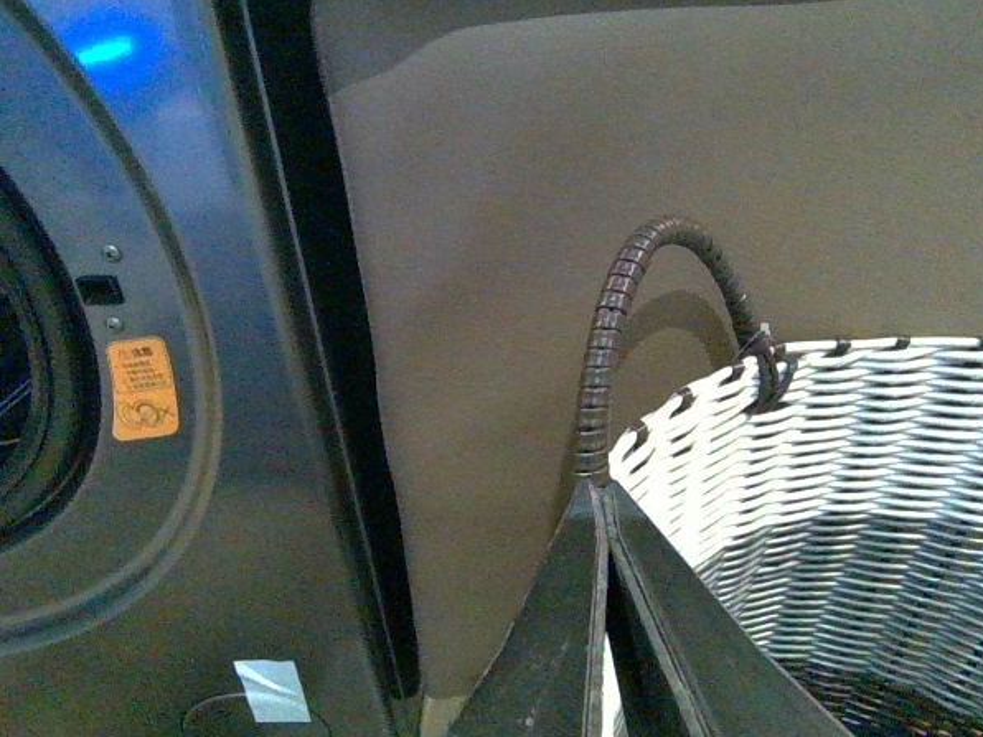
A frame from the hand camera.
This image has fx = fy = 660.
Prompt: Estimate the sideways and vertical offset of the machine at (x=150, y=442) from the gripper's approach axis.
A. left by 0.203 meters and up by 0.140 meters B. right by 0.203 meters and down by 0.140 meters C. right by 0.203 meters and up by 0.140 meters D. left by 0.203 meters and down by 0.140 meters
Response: D

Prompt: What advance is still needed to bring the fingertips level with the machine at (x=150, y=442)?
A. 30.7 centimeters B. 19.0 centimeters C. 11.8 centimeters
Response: B

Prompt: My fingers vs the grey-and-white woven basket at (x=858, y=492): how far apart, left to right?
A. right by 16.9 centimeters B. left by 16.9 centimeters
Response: A

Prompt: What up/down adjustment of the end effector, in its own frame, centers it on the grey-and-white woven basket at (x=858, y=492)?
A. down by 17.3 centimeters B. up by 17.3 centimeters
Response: A

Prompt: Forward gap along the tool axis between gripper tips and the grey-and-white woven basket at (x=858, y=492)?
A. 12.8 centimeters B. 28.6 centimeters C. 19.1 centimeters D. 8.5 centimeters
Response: C

